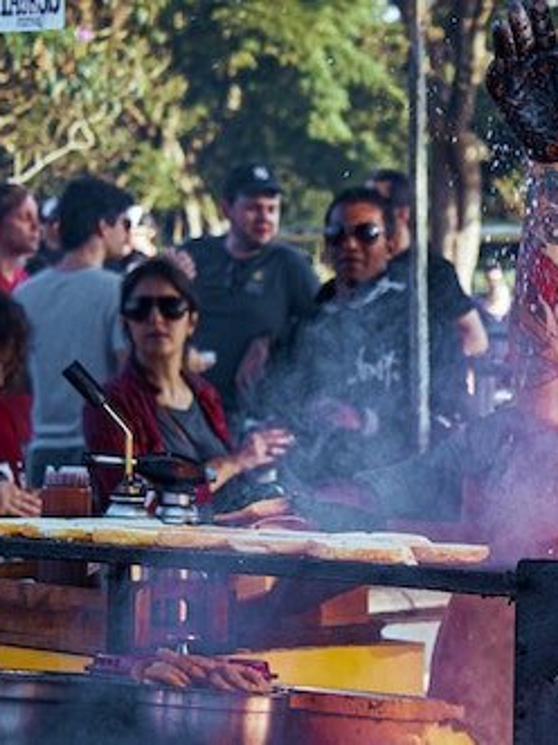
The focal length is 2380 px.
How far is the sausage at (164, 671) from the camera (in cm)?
423.0
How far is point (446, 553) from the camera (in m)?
4.141
